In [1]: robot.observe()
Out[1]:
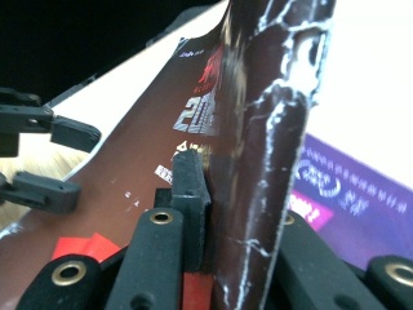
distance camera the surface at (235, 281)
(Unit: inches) approximately 2.2 inches
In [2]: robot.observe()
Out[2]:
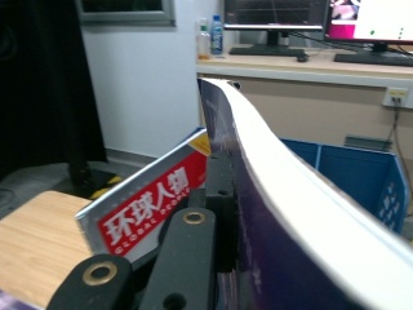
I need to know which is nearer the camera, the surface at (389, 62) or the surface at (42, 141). the surface at (389, 62)
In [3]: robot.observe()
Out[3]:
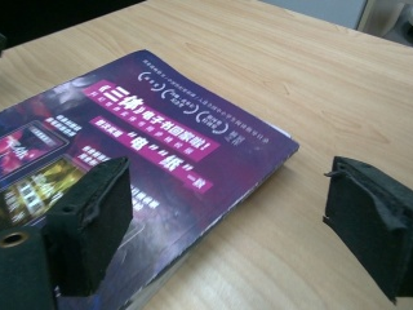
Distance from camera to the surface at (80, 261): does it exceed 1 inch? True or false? true
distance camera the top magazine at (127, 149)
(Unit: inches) approximately 7.8 inches
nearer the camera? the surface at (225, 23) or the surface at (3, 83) the surface at (3, 83)
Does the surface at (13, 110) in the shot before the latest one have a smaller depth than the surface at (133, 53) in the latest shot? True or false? false
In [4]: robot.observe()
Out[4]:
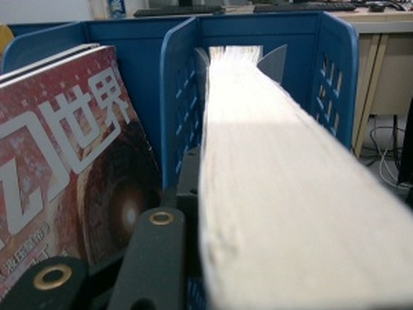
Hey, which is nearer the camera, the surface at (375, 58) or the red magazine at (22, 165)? the red magazine at (22, 165)
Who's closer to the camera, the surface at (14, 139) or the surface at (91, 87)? the surface at (14, 139)
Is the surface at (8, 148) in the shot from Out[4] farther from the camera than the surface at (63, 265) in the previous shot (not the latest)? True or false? true
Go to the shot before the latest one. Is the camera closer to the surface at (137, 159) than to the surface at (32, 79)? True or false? true
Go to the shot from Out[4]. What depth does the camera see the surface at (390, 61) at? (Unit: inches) approximately 47.1 inches
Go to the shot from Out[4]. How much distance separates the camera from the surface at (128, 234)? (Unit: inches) approximately 7.7 inches
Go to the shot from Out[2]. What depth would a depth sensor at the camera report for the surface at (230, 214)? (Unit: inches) approximately 3.5 inches
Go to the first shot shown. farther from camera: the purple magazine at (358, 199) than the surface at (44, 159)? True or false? false
